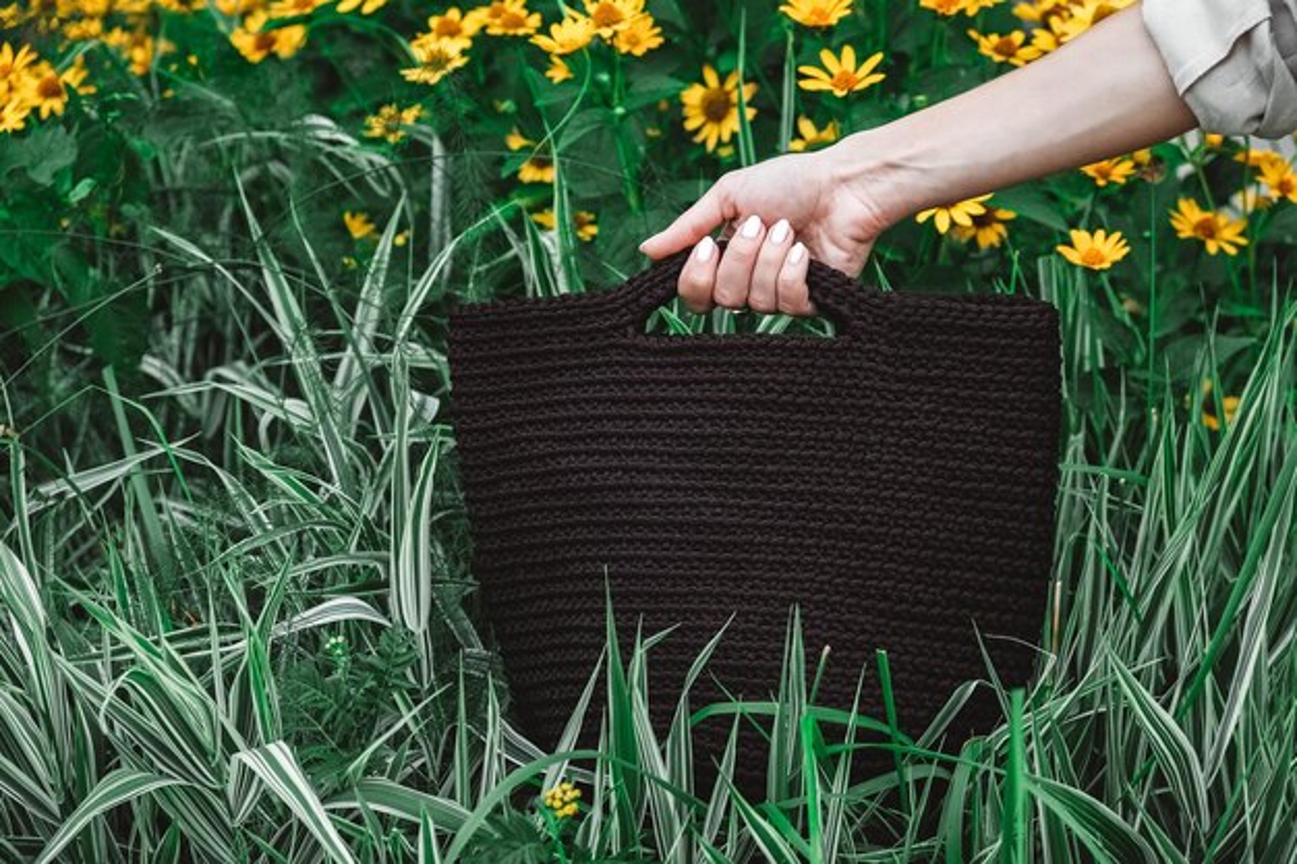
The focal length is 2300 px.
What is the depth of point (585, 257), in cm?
148.0
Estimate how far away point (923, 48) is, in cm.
154.5
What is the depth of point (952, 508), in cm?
120.0
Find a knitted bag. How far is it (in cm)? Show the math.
Location: (761, 494)
Edge pixels: (467, 490), (1051, 498)
Apparent span = sqrt((1051 - 467)^2 + (498 - 490)^2) = 584 px
Real span ≈ 31.0 cm
Depth = focal length * real span / apparent span = 2300 * 31.0 / 584 = 122.1 cm
